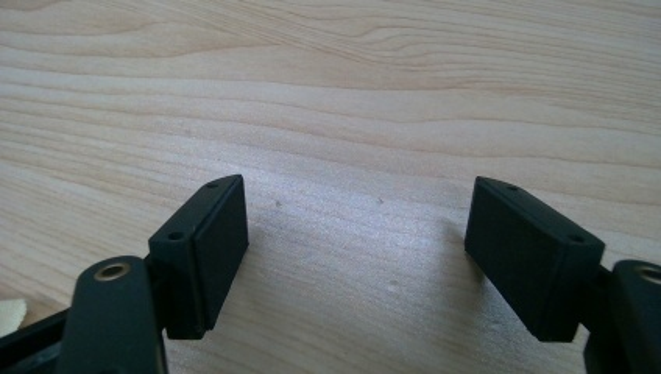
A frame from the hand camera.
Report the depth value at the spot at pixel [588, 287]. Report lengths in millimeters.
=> 61mm.
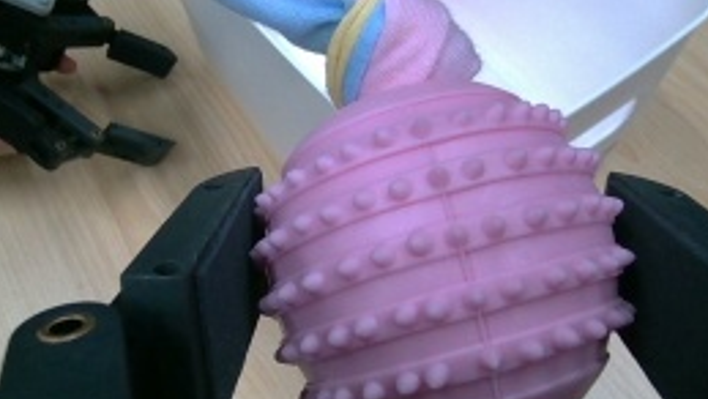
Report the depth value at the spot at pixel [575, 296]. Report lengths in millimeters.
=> 76mm.
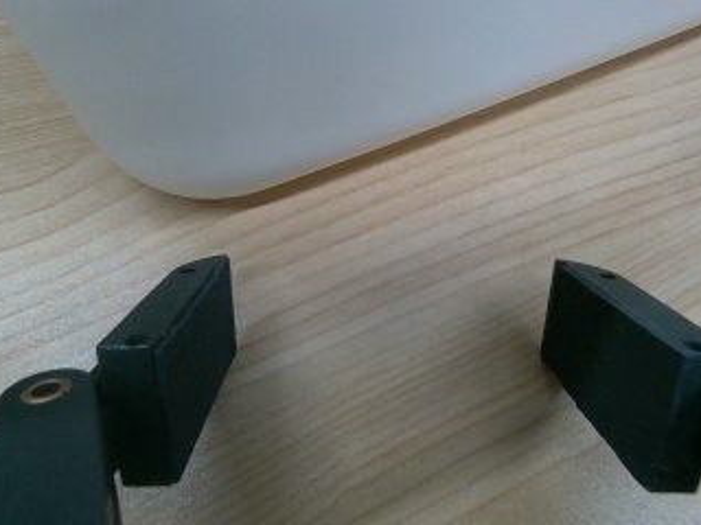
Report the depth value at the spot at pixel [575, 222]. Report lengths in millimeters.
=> 125mm.
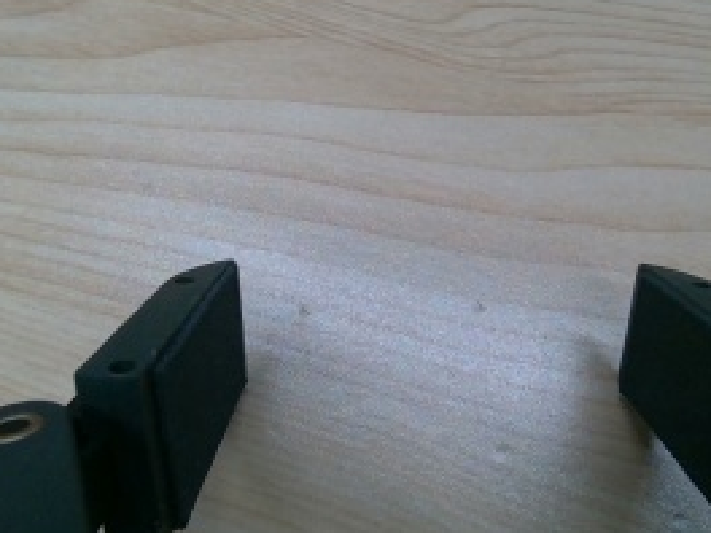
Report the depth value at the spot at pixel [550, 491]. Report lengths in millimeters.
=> 93mm.
